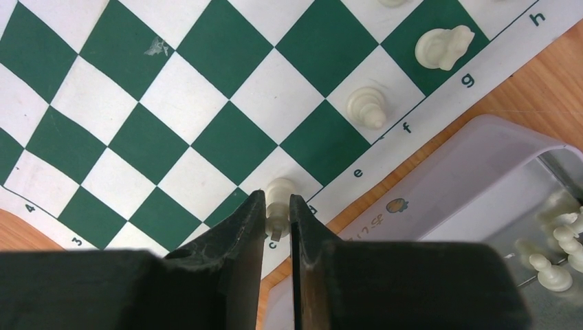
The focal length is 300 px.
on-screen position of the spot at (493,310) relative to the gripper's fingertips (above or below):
Below.
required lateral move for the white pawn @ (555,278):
Right.
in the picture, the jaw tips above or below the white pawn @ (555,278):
Above.
